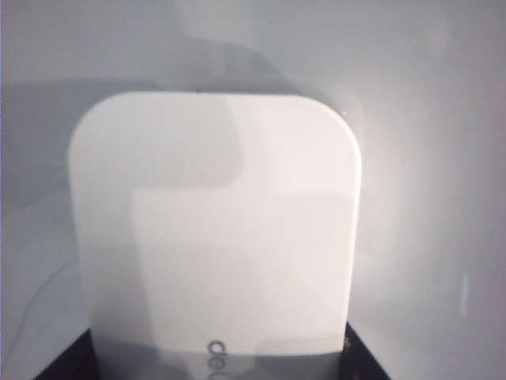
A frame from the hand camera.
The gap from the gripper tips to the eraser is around 3 centimetres.
